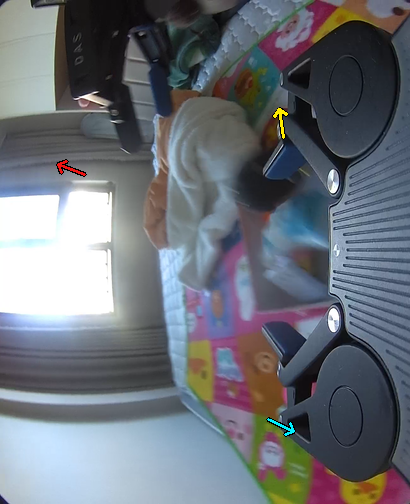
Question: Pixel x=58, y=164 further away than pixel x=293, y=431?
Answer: Yes.

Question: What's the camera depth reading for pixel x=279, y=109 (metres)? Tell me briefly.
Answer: It's roughly 0.355m from the lens.

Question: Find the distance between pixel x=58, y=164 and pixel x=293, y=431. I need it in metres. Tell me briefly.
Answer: The distance is about 2.812m.

